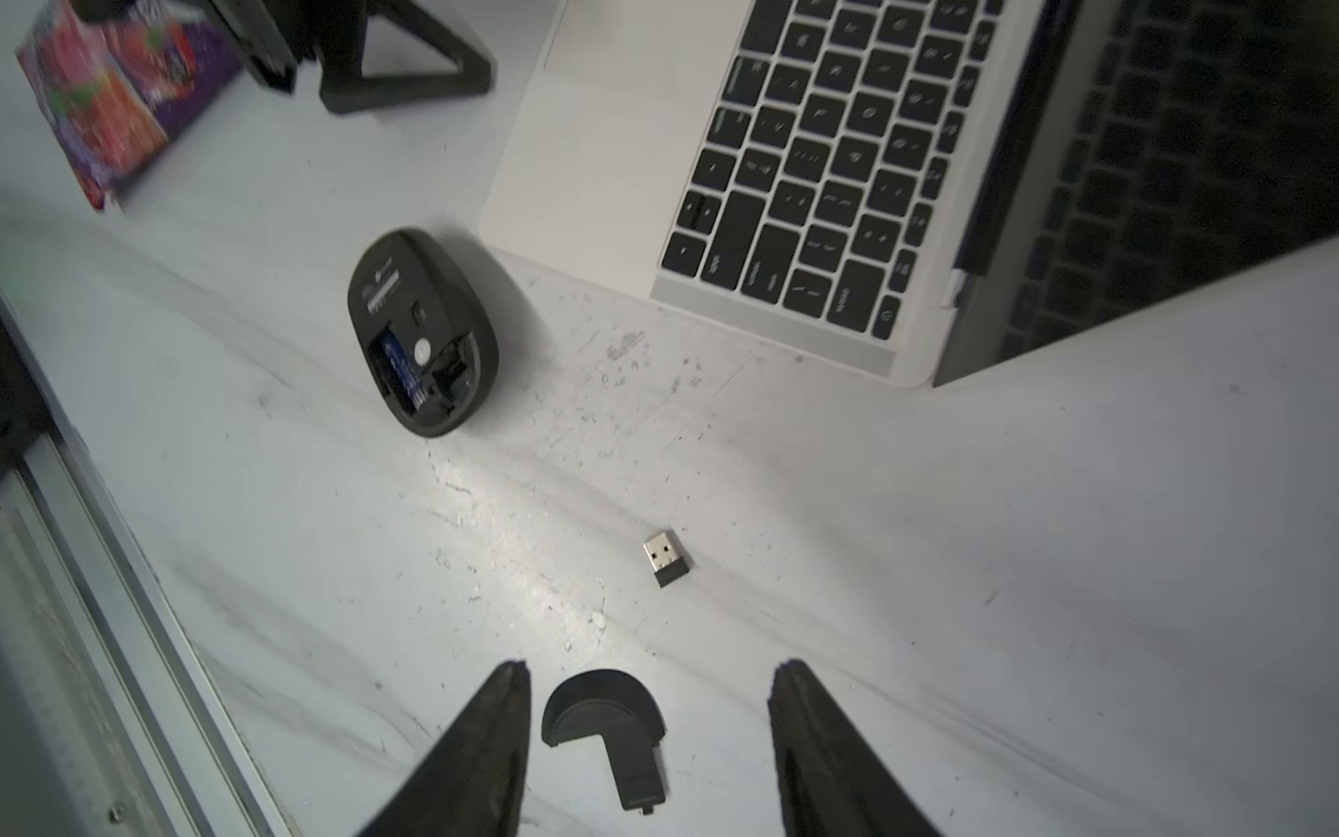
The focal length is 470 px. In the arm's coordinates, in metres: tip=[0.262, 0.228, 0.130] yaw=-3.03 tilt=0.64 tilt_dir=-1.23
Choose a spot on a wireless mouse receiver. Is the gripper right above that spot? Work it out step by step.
Wireless mouse receiver: pixel (667, 559)
Where the gripper would land: (697, 585)
Gap right in the picture ≈ -0.013 m
Gap up in the picture ≈ 0.011 m
Picture right, in the arm's axes = (cos(yaw), sin(yaw)) = (cos(-3.03), sin(-3.03)) = (-0.994, -0.111)
Picture up, in the arm's axes = (-sin(yaw), cos(yaw)) = (0.111, -0.994)
Move = gap right × picture right + gap up × picture up = -0.013 × (-0.994, -0.111) + 0.011 × (0.111, -0.994) = (0.014, -0.009) m
Goal = tip + move = (0.262, 0.228) + (0.014, -0.009) = (0.276, 0.219) m
Length of the move = √(0.014² + (-0.009)²) = 0.017 m
Lined up (within 0.02 m)? 0.017 < 0.02, so yes
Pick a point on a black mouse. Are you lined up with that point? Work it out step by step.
Black mouse: pixel (423, 333)
Where the gripper would land: (697, 585)
Gap right in the picture ≈ -0.122 m
Gap up in the picture ≈ 0.103 m
Picture right, in the arm's axes = (cos(yaw), sin(yaw)) = (cos(-3.03), sin(-3.03)) = (-0.994, -0.111)
Picture up, in the arm's axes = (-sin(yaw), cos(yaw)) = (0.111, -0.994)
Move = gap right × picture right + gap up × picture up = -0.122 × (-0.994, -0.111) + 0.103 × (0.111, -0.994) = (0.133, -0.089) m
Goal = tip + move = (0.262, 0.228) + (0.133, -0.089) = (0.395, 0.139) m
Length of the move = √(0.133² + (-0.089)²) = 0.160 m
Lined up (within 0.02 m)? 0.160 ≥ 0.02, so no
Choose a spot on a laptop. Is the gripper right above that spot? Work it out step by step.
Laptop: pixel (601, 144)
Where the gripper would land: (697, 585)
Gap right in the picture ≈ -0.047 m
Gap up in the picture ≈ 0.199 m
Picture right, in the arm's axes = (cos(yaw), sin(yaw)) = (cos(-3.03), sin(-3.03)) = (-0.994, -0.111)
Picture up, in the arm's axes = (-sin(yaw), cos(yaw)) = (0.111, -0.994)
Move = gap right × picture right + gap up × picture up = -0.047 × (-0.994, -0.111) + 0.199 × (0.111, -0.994) = (0.069, -0.193) m
Goal = tip + move = (0.262, 0.228) + (0.069, -0.193) = (0.331, 0.035) m
Length of the move = √(0.069² + (-0.193)²) = 0.205 m
Lined up (within 0.02 m)? 0.205 ≥ 0.02, so no
